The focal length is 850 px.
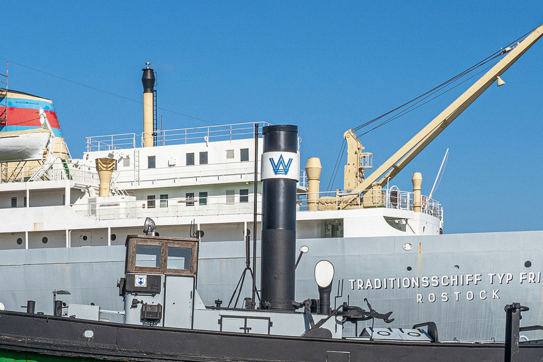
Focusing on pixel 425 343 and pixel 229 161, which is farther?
pixel 229 161

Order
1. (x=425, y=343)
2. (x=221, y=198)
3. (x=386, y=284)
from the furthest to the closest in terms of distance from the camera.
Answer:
(x=221, y=198)
(x=386, y=284)
(x=425, y=343)

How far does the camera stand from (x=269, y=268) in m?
14.4

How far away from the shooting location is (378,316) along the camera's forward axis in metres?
13.3

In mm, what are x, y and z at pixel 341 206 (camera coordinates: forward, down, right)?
(28047, 848, 2243)

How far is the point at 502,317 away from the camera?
80.1ft

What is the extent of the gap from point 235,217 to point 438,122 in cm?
815

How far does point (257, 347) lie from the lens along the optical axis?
11669 mm

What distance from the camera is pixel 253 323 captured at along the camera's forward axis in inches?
512

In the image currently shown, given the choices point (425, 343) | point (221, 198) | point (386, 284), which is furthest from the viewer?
point (221, 198)

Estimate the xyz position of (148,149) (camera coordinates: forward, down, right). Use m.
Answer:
(31.65, -1.18, -4.60)

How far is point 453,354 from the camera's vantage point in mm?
12487

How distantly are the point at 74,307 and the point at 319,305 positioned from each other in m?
4.00

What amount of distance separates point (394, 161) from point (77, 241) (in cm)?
1128

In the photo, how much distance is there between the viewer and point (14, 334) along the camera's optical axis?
459 inches

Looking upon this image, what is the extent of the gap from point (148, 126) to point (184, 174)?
6.22 meters

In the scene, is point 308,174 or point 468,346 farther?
point 308,174

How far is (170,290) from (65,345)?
224cm

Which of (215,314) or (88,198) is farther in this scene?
(88,198)

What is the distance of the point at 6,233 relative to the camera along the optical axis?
29.3 metres

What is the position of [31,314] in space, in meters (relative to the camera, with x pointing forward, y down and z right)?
(11.79, 1.89, -3.41)

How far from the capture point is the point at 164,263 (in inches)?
527

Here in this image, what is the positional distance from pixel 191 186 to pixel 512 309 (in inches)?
829
